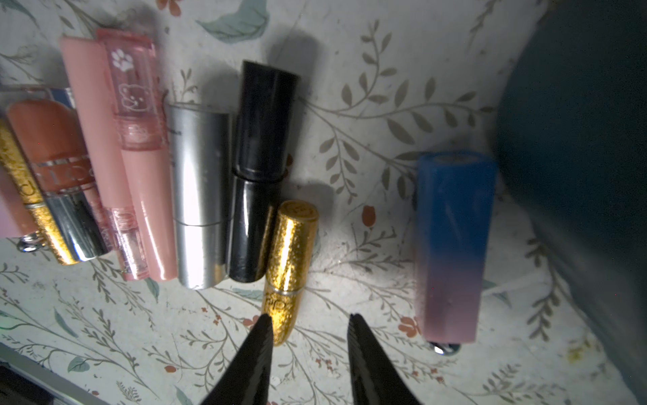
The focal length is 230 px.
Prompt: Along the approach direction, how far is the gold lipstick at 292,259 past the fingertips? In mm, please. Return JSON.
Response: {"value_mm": 12}

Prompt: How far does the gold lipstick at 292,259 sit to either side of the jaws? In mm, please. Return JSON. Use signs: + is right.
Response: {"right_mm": -10}

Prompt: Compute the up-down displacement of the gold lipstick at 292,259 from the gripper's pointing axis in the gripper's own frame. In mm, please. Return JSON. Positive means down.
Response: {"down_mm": -24}

